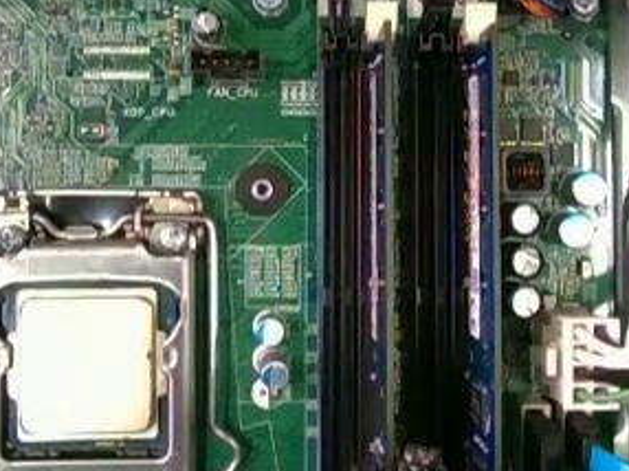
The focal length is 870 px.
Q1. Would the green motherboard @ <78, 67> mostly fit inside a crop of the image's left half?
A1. yes

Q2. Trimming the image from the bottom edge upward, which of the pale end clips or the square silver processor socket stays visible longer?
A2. the pale end clips

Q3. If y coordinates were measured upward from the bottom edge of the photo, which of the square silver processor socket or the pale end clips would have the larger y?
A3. the pale end clips

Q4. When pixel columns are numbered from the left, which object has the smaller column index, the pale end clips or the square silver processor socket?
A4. the square silver processor socket

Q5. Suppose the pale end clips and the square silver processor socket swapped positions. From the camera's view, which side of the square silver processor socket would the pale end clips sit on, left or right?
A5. left

